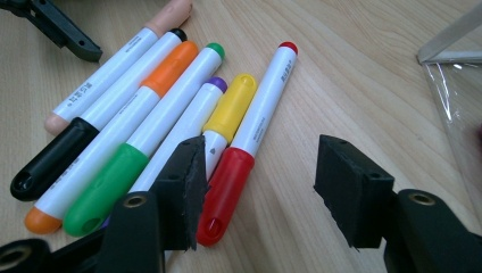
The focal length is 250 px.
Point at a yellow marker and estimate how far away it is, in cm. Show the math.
Pixel: (230, 107)
Edges: (211, 117), (234, 130)
Apparent span = √((234 − 211)² + (130 − 117)²) = 26 px
Real span ≈ 1.5 cm
Depth = focal length × real span / apparent span = 250 × 1.5 / 26 = 14.4 cm
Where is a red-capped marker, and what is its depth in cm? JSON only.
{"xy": [227, 190], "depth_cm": 11.6}
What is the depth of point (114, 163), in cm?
12.2
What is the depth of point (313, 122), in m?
0.152
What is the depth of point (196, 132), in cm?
13.4
